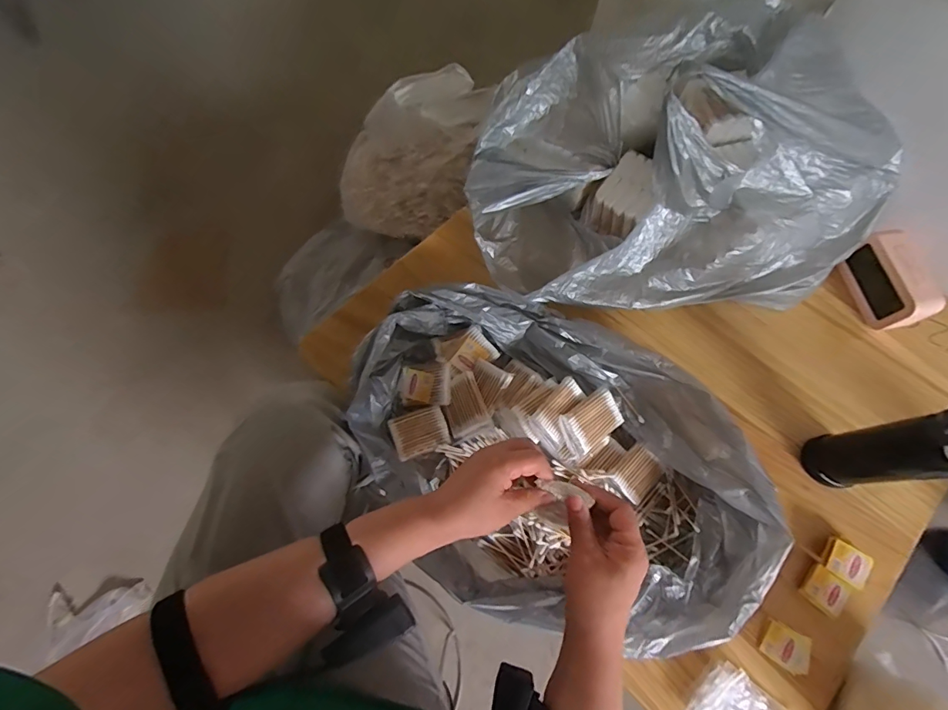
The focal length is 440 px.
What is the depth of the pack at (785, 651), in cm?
51.3
